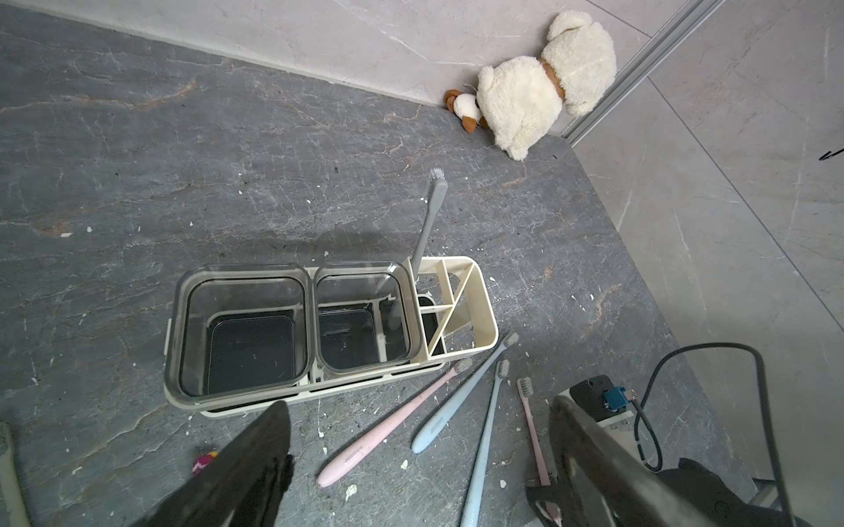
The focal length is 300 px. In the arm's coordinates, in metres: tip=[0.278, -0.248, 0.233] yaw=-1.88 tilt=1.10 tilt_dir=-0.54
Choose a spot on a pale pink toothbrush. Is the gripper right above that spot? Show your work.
Pale pink toothbrush: at (525, 387)
Where the gripper would land: (319, 445)
Offset right in the image ~ 0.241 m
Offset up in the image ~ 0.061 m
Image right, in the arm's axes = (cos(yaw), sin(yaw)) = (cos(-1.88), sin(-1.88)) = (-0.304, -0.953)
Image up, in the arm's axes = (-sin(yaw), cos(yaw)) = (0.953, -0.304)
Move = offset right * image right + offset up * image up = 0.241 * (-0.304, -0.953) + 0.061 * (0.953, -0.304) = (-0.015, -0.248) m
Goal = tip + move = (0.278, -0.248) + (-0.015, -0.248) = (0.263, -0.496) m
Distance to move = sqrt((-0.015)**2 + (-0.248)**2) = 0.248 m
Lined up (within 0.02 m)? 0.248 >= 0.02, so no
